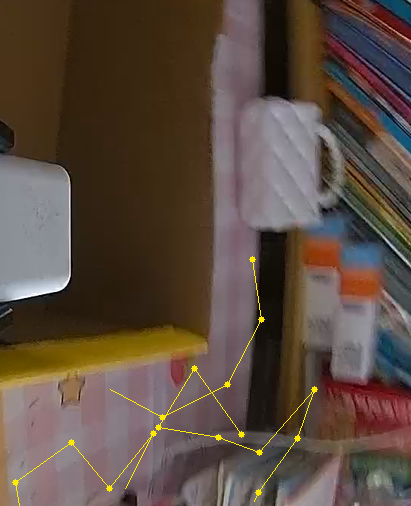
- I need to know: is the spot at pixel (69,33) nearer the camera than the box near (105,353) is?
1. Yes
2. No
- 2.
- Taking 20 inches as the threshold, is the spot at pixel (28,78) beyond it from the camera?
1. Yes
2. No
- 2.
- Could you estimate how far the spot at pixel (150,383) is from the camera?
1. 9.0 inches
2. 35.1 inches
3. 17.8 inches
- 3.
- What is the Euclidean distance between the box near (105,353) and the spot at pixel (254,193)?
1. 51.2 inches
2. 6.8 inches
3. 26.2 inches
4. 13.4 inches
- 4.
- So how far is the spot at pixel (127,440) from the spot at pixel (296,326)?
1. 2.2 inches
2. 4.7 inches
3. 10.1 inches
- 3.
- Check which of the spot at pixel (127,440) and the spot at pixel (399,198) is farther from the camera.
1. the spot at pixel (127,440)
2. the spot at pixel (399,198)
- 2.
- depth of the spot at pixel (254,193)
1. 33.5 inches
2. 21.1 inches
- 2.
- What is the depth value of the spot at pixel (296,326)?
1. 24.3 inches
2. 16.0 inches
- 1.
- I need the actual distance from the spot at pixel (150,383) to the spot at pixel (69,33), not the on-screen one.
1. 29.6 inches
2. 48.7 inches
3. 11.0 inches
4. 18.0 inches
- 3.
